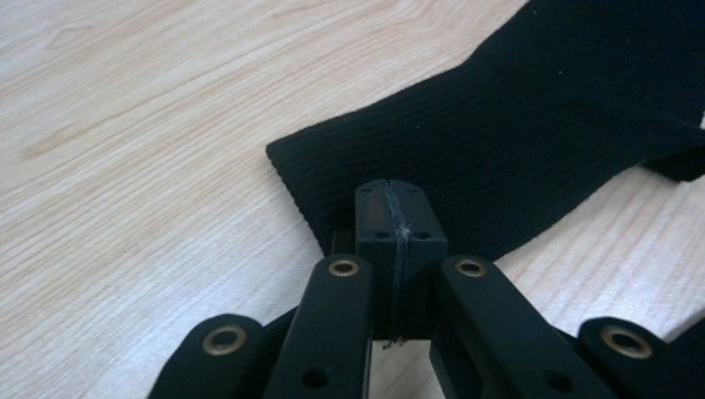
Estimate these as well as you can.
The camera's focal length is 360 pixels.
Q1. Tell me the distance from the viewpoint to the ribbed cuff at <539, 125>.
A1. Looks like 12.1 centimetres.

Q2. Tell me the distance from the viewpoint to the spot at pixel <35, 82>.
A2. Looks like 15.5 centimetres.

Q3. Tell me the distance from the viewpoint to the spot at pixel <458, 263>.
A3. Looks like 7.3 centimetres.

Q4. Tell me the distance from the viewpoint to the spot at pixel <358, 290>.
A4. Looks like 6.5 centimetres.

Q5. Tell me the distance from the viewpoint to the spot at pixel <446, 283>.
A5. Looks like 6.8 centimetres.

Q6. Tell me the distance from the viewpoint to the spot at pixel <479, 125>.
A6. Looks like 12.0 centimetres.

